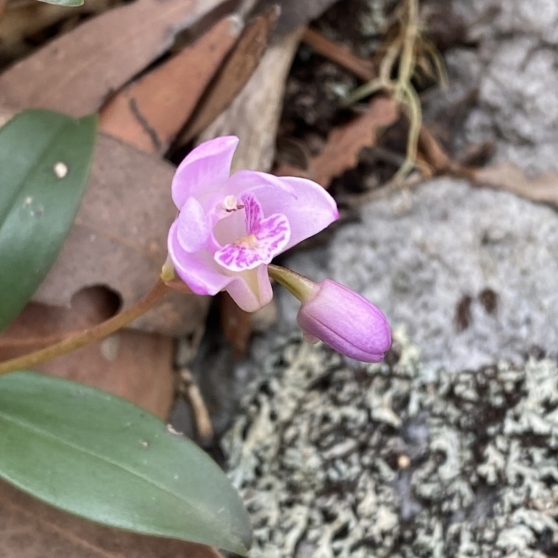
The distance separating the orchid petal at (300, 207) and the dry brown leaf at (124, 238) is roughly 4.3 cm.
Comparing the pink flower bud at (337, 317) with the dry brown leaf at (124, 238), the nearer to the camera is the pink flower bud.
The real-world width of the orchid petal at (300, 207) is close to 0.9 cm.
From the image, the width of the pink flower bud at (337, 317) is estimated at 0.8 cm.
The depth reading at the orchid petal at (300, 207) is 13.4 cm.
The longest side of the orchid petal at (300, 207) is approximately 1.4 cm.
